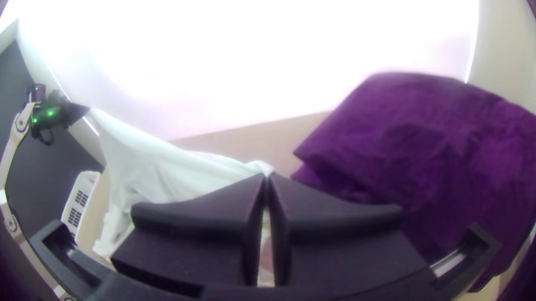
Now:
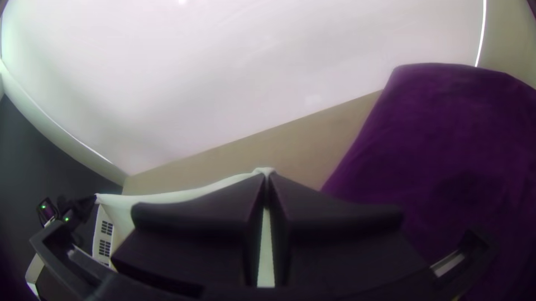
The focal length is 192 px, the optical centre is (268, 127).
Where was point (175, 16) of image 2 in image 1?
[205, 11]
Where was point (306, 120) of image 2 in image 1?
[297, 119]
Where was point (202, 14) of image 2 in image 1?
[228, 15]
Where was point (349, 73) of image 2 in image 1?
[340, 91]
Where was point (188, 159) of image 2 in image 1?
[184, 139]
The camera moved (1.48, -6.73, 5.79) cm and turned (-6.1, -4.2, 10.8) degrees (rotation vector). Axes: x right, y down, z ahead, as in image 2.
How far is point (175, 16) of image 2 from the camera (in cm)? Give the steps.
Match in image 1: (205, 11)
Lens distortion: too large to triangulate
Depth ≈ 34.5 cm
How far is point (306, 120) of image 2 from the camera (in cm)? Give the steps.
Match in image 1: (297, 119)
Lens distortion: small
Corrected for the turn = (297, 119) rotated by (6.1, 4.2, -10.8) degrees = (308, 91)
Parallax in y = 91 − 120 = -29 px
Pixels from centre = 91 − 127 = -36 px
Depth = (focal length × move down − pixels from centre × move ahead) ÷ parallax = (192 × (-6.73) − (-36) × 5.79) ÷ (-29) = (-1292.16 − (-208.44)) ÷ (-29) = -1083.72 ÷ (-29) = 37.4 cm
